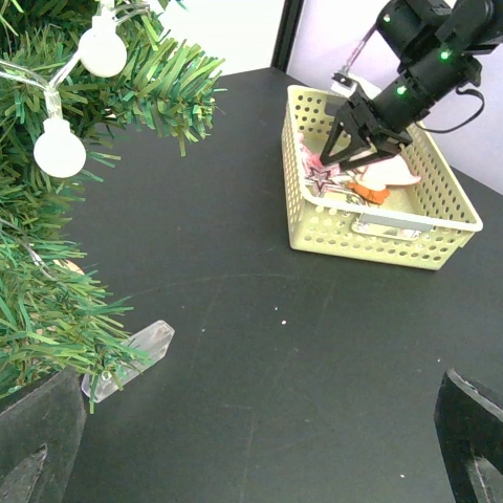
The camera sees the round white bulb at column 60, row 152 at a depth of 13.2 centimeters.
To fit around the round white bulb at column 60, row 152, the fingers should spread 1.5 centimeters.
